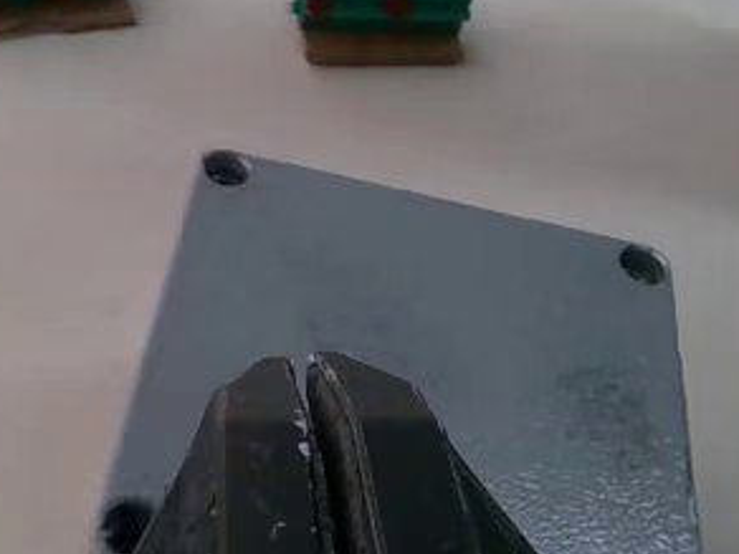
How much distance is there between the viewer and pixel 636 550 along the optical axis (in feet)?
0.418

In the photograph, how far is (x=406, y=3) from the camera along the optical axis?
0.808ft

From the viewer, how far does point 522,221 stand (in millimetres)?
154

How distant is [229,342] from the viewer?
0.416 ft

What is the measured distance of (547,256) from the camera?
0.151 metres

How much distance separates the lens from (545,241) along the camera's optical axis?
5.99 inches

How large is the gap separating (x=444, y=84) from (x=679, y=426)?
5.16 inches

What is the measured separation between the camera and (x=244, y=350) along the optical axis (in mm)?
126

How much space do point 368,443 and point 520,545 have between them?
0.013 m

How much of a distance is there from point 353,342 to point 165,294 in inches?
1.00

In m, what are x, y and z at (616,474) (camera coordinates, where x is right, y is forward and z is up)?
(0.031, 0.133, -0.025)

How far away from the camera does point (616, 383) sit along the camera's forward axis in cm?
14.2

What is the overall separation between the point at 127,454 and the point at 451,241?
0.196 feet

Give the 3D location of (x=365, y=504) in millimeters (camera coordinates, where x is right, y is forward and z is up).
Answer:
(0, 69, -16)

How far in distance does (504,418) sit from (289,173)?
47 mm

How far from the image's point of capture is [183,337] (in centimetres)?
12.5

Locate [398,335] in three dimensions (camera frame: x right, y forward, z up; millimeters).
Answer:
(3, 134, -8)
